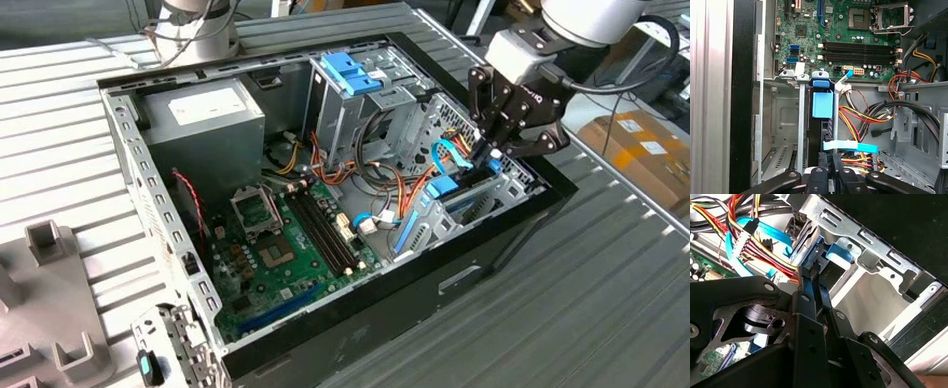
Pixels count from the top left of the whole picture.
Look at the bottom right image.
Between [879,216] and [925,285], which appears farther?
[925,285]

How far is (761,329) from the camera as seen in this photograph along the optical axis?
0.107 metres

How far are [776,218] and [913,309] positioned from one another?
7.74 inches

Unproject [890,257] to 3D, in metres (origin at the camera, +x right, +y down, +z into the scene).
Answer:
(0.042, -0.020, 0.147)

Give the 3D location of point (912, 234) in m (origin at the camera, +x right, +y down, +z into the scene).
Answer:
(0.050, -0.030, 0.135)

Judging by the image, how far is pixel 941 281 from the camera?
0.486ft

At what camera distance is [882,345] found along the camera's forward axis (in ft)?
0.405

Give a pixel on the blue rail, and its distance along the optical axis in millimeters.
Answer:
(835, 255), 150 millimeters

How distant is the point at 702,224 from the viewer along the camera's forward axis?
0.244 m

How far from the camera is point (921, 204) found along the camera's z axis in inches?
5.08

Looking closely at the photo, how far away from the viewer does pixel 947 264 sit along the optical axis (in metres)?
0.144

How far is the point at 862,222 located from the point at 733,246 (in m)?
0.084

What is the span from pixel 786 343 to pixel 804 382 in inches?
0.99

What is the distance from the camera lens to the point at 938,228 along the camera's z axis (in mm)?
135

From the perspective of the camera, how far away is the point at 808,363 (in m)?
0.076

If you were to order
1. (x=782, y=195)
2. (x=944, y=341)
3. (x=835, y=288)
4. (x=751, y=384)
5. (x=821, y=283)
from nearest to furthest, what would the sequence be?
(x=751, y=384)
(x=782, y=195)
(x=821, y=283)
(x=835, y=288)
(x=944, y=341)

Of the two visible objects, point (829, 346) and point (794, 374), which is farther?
point (829, 346)

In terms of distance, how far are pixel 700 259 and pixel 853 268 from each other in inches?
8.71
